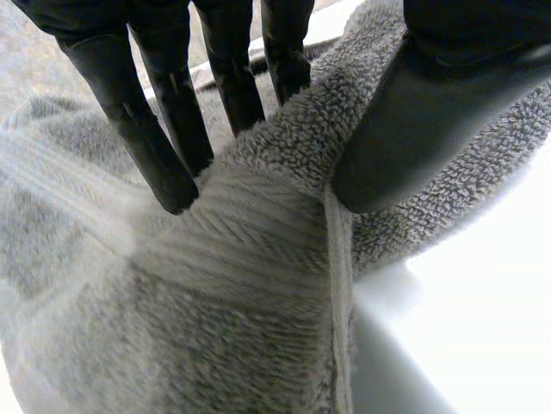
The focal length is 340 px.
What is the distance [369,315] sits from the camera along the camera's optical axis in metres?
0.219

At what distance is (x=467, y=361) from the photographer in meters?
0.194

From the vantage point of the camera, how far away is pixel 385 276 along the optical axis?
0.224m

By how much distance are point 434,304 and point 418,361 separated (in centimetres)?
4.0

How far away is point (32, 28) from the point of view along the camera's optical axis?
19.81 inches

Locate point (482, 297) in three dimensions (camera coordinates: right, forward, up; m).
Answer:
(0.134, 0.218, -0.057)

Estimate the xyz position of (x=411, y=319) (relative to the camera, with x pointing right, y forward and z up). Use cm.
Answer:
(8.7, 21.5, -7.0)

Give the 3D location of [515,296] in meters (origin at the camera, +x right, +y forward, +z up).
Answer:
(0.154, 0.216, -0.056)

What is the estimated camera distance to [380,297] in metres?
0.226

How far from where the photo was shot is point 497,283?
22.3cm

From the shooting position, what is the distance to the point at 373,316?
0.718 ft

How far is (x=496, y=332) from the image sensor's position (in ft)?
0.666

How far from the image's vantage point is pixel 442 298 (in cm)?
22.1
